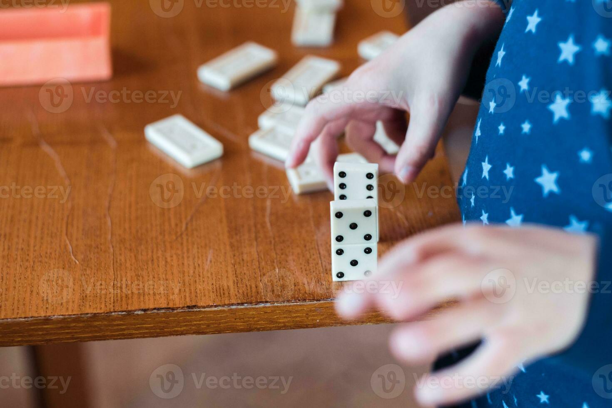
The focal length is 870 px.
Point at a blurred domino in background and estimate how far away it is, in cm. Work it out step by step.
Position in the image: (183, 141)
Endpoints: (145, 126), (220, 156)
Span in the image = √((220 - 145)² + (156 - 126)²) = 81 px
Real span ≈ 4.4 cm
Distance from the camera = focal length · real span / span in the image = 870 · 4.4 / 81 = 47.3 cm
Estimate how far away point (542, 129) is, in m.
0.370
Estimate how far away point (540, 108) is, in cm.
37.1
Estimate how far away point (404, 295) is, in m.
0.294
